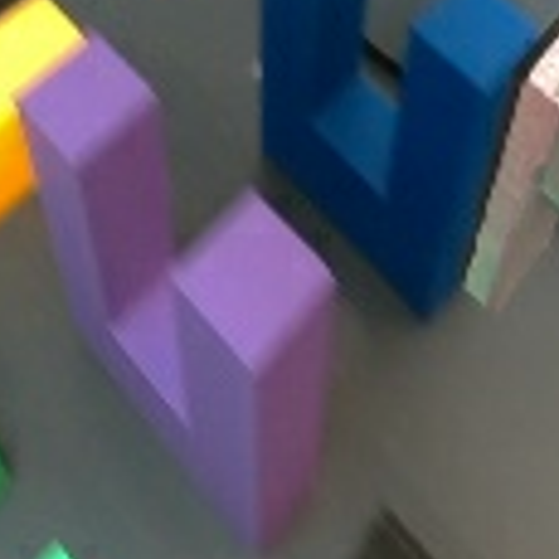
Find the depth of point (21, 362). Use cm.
29.6 cm.
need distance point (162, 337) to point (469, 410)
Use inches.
4.7 in.
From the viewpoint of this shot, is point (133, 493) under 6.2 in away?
No.
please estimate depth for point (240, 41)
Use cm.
37.7 cm.
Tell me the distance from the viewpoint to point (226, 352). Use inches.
7.6 in.
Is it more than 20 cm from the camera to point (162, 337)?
Yes.
